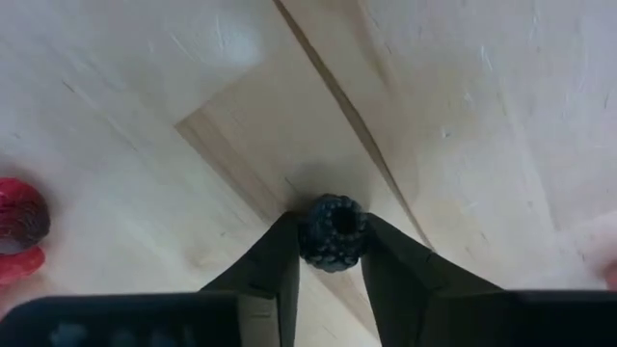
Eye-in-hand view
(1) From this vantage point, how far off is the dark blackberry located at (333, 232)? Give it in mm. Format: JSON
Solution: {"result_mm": 96}
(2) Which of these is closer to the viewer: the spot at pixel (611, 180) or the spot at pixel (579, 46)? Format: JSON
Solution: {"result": "spot at pixel (579, 46)"}
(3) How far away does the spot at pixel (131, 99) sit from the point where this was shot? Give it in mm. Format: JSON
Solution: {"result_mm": 92}
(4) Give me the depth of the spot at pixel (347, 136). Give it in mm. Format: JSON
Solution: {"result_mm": 99}
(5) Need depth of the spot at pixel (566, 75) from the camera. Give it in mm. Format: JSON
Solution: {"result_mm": 89}
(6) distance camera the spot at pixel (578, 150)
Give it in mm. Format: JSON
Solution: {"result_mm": 101}
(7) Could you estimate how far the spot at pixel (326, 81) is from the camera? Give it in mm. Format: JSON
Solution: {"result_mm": 90}
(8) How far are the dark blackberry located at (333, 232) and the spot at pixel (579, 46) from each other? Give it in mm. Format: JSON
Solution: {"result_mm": 86}
